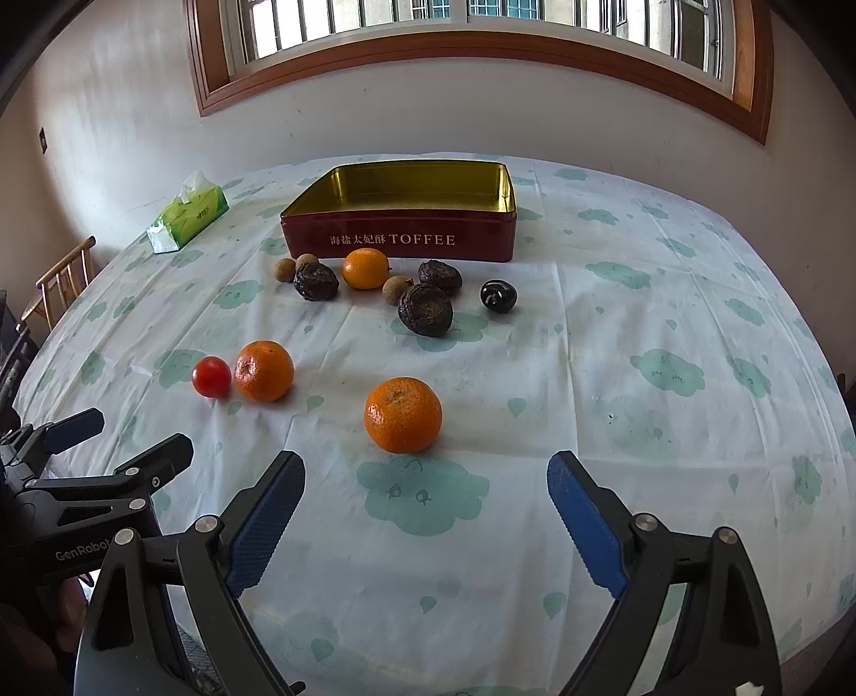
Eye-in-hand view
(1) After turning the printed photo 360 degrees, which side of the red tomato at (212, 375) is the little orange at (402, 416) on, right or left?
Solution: right
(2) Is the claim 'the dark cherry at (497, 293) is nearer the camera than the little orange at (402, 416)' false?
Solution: yes
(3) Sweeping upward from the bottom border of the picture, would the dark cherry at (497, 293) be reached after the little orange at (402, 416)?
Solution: yes
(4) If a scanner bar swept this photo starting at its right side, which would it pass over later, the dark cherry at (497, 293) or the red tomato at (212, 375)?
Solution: the red tomato
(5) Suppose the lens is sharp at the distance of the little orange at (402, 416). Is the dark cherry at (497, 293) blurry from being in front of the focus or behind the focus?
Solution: behind the focus
